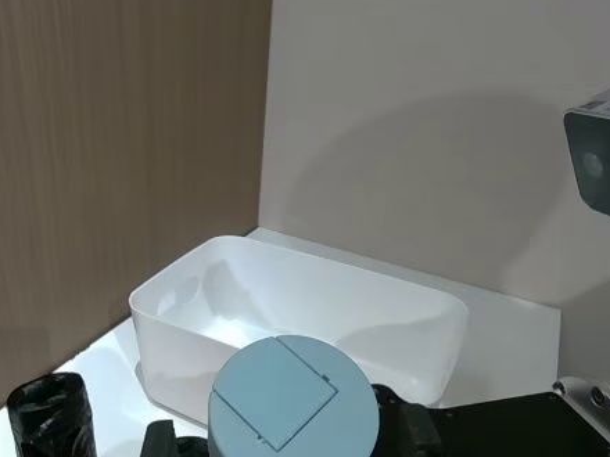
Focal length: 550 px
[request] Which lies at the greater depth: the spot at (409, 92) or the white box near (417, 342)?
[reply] the spot at (409, 92)
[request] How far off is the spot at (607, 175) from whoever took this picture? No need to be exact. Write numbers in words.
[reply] twenty centimetres
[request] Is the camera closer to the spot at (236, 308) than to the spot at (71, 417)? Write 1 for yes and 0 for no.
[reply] 0
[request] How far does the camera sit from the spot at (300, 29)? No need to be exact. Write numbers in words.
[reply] eighty-one centimetres
